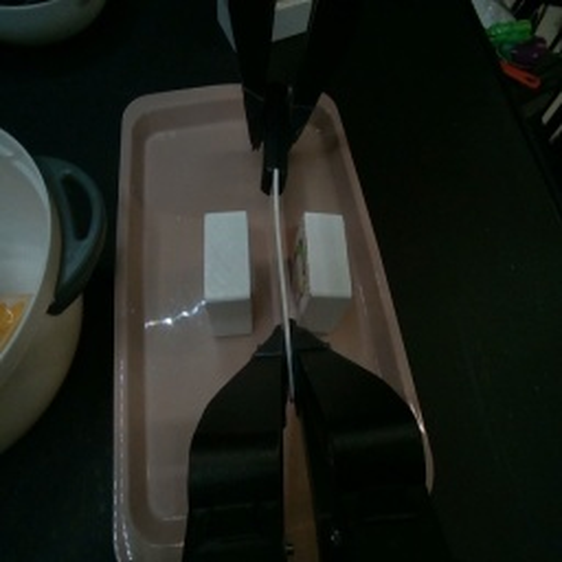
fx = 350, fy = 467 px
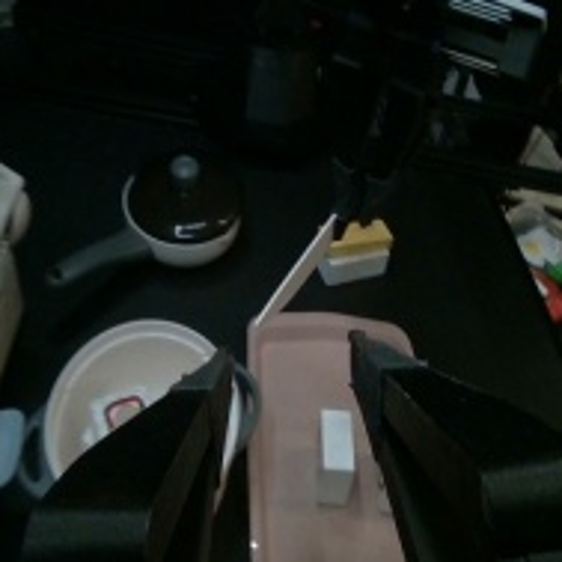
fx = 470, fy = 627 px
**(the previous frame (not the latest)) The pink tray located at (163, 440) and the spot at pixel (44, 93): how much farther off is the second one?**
Approximately 3.4 inches

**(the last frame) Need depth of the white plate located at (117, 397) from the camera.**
Approximately 13.0 inches

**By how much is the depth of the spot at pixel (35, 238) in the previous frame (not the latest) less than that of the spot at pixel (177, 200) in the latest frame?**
11.3 inches

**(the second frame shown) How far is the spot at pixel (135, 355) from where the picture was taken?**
Approximately 13.6 inches

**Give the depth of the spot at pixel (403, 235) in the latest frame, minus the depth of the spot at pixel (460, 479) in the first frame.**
14.5 inches

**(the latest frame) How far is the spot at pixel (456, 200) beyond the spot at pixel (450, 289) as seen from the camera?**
Approximately 4.3 inches

